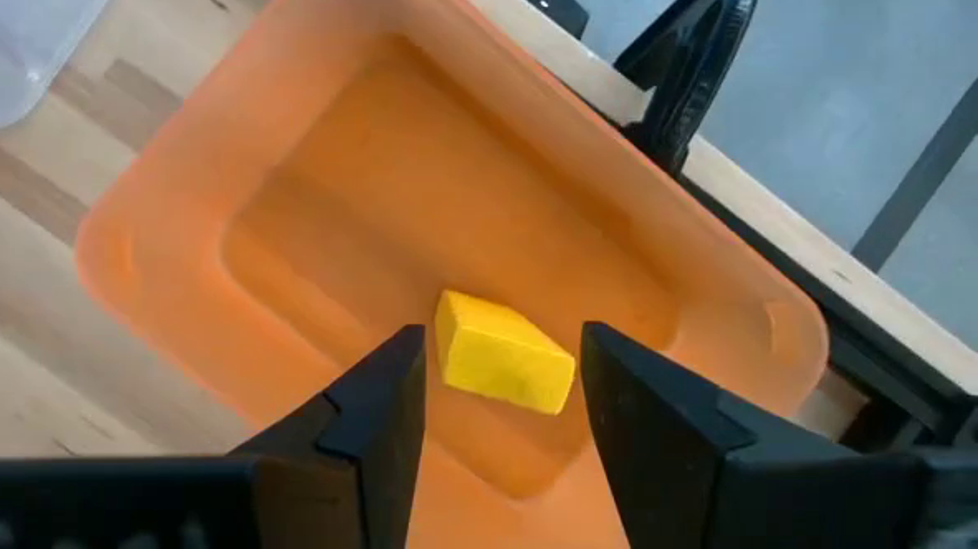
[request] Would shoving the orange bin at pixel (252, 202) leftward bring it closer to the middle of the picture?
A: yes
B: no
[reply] B
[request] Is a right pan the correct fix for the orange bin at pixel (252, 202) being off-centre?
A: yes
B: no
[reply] B
